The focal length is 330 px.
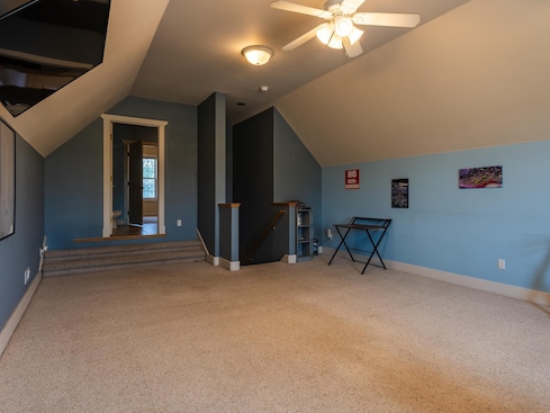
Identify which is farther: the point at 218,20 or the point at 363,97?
the point at 363,97

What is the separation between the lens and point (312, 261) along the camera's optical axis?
5.50 metres

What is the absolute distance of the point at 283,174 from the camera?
5.98 m

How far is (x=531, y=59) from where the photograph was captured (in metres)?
2.77

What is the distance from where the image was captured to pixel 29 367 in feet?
7.19

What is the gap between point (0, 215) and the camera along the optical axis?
7.99 feet

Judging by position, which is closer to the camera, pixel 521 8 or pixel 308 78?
pixel 521 8

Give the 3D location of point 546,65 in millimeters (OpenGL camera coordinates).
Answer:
(2372, 1230, -2745)

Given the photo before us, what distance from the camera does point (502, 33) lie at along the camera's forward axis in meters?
2.72

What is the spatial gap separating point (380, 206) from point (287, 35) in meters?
3.00

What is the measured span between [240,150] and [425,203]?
13.2ft

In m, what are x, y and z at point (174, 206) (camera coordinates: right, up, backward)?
(-1.77, 0.01, -5.87)

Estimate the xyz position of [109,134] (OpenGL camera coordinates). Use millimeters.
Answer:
(-2725, 1196, -5464)

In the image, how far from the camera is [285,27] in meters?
3.11

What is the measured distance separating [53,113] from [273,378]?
3.20m

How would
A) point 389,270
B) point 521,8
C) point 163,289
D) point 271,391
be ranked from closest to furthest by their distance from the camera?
point 271,391 < point 521,8 < point 163,289 < point 389,270

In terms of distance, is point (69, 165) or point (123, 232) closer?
point (69, 165)

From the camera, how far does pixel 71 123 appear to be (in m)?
4.23

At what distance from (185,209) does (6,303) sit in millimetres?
3457

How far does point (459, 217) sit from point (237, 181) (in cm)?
450

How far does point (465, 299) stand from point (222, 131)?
4.00 metres

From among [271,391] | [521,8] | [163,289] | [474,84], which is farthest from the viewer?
[163,289]

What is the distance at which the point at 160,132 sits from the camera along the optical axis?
5769 mm
